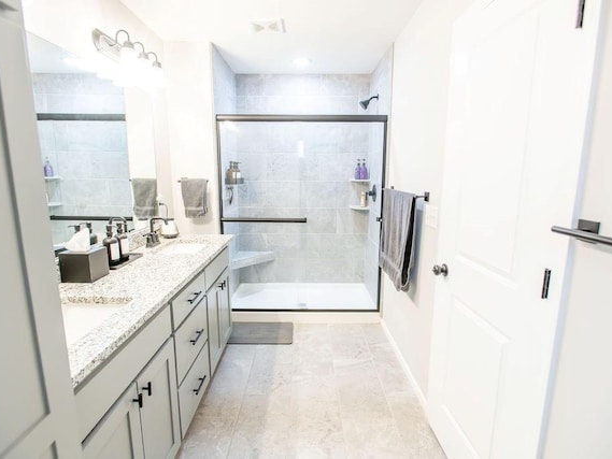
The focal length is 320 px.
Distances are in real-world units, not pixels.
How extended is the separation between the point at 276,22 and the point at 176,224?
6.03 feet

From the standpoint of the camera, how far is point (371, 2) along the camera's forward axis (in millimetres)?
2040

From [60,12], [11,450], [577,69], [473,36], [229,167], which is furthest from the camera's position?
[229,167]

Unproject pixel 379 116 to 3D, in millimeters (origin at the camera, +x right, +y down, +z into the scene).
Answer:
(655, -1015, 2855)

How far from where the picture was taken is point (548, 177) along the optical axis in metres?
0.98

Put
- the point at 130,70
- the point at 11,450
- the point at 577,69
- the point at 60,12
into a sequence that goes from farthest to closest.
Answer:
the point at 130,70, the point at 60,12, the point at 577,69, the point at 11,450

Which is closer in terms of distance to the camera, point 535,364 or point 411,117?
point 535,364

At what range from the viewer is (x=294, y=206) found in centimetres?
378

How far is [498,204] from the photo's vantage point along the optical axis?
47.4 inches

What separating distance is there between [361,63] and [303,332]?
2.74 m

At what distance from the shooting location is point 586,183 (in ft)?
2.83

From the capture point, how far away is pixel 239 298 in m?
3.42

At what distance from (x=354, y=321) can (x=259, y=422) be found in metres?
1.51

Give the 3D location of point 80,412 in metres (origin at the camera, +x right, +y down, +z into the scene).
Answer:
(-0.63, 0.51, 0.87)

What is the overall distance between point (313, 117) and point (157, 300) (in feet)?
6.96

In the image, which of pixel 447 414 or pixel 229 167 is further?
pixel 229 167

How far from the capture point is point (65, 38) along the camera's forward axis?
162 centimetres

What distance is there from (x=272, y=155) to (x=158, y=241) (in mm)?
1768

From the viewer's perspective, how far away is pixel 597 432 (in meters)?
0.84

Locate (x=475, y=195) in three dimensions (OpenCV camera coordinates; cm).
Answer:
(71, -15, 135)

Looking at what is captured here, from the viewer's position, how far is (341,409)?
6.52 feet

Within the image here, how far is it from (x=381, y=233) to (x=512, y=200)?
1.70 m

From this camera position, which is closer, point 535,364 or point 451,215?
point 535,364
